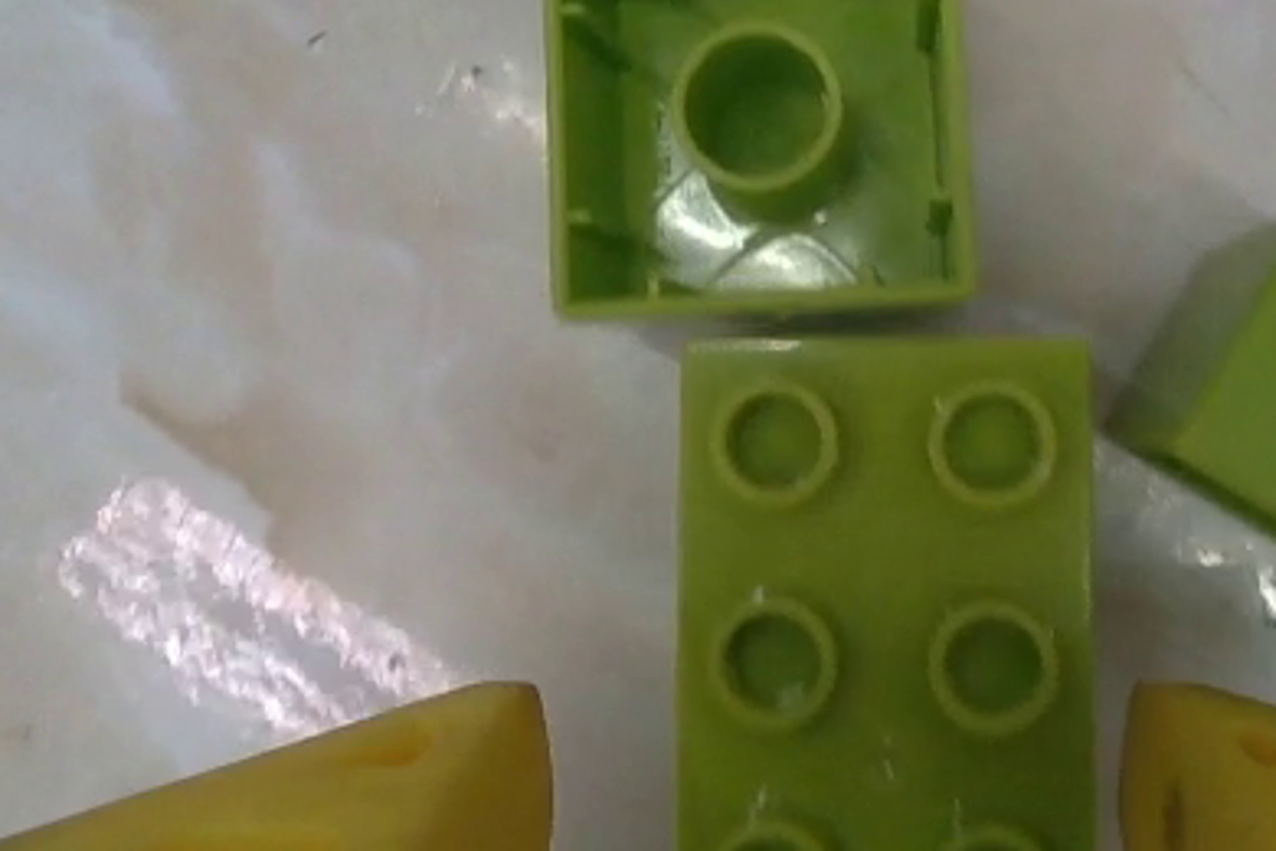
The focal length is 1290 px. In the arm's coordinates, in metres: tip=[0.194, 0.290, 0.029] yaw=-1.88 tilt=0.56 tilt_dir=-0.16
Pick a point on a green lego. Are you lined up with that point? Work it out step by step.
Green lego: at (888, 518)
Spot straight below the gripper: (838, 742)
Offset right in the picture ≈ 0.004 m
Offset up in the picture ≈ 0.016 m
Picture right, in the arm's axes = (cos(yaw), sin(yaw)) = (cos(-1.88), sin(-1.88)) = (-0.304, -0.953)
Picture up, in the arm's axes = (-sin(yaw), cos(yaw)) = (0.953, -0.304)
Move = offset right × picture right + offset up × picture up = 0.004 × (-0.304, -0.953) + 0.016 × (0.953, -0.304) = (0.014, -0.009) m
Target = tip + move = (0.194, 0.290) + (0.014, -0.009) = (0.208, 0.281) m
Distance to move = √(0.014² + (-0.009)²) = 0.017 m
Lined up (within 0.02 m)? 0.017 < 0.02, so yes
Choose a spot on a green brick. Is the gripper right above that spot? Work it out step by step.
Green brick: at (757, 70)
Spot straight below the gripper: (838, 742)
Offset right in the picture ≈ -0.006 m
Offset up in the picture ≈ 0.051 m
Picture right, in the arm's axes = (cos(yaw), sin(yaw)) = (cos(-1.88), sin(-1.88)) = (-0.304, -0.953)
Picture up, in the arm's axes = (-sin(yaw), cos(yaw)) = (0.953, -0.304)
Move = offset right × picture right + offset up × picture up = -0.006 × (-0.304, -0.953) + 0.051 × (0.953, -0.304) = (0.050, -0.010) m
Target = tip + move = (0.194, 0.290) + (0.050, -0.010) = (0.244, 0.280) m
Distance to move = √(0.050² + (-0.010)²) = 0.051 m
Lined up (within 0.02 m)? 0.051 ≥ 0.02, so no
